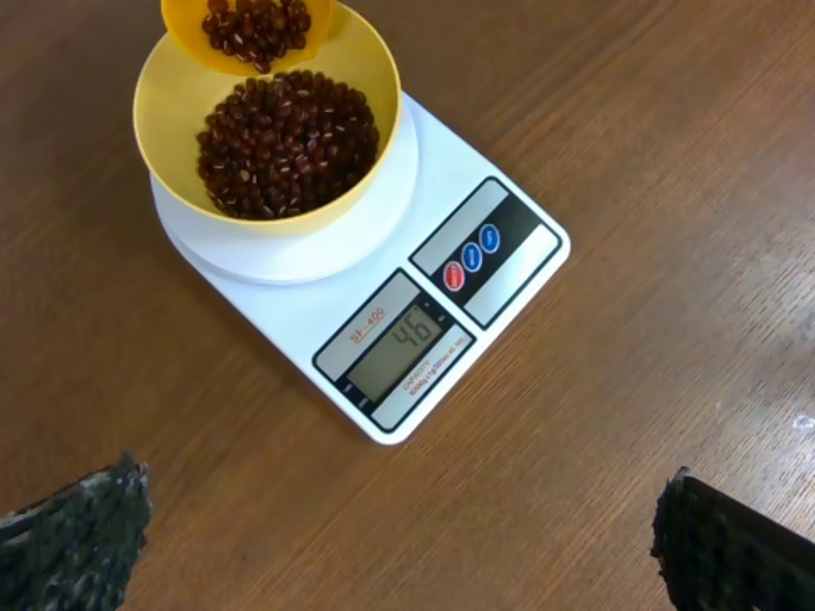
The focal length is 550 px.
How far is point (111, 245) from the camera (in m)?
0.319
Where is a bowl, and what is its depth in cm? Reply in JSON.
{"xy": [184, 87], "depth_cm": 27.0}
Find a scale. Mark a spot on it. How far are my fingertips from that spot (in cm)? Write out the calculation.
Where the fingertips would meet: at (404, 502), depth ~ 9.5 cm
Scale: at (384, 296), depth ~ 28.8 cm
Ahead = object depth - fingertip depth = 28.8 - 9.5 = 19.3 cm
Right of the fingertips ~ -1.2 cm
Down from the fingertips ~ -3.9 cm
Total distance = sqrt(ahead**2 + right**2 + down**2) = sqrt(19.3**2 + (-1.2)**2 + (-3.9)**2) = 19.7 cm
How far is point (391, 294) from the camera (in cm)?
28.9
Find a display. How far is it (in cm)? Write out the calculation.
Pixel: (411, 336)
Edges: (361, 389), (428, 316)
Size in the image = sqrt((428 - 361)**2 + (389 - 316)**2) = 99 px
Actual size ~ 5.1 cm
Distance from the camera = focal length * actual size / size in the image = 550 * 5.1 / 99 = 28.3 cm
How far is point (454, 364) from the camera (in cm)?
28.7
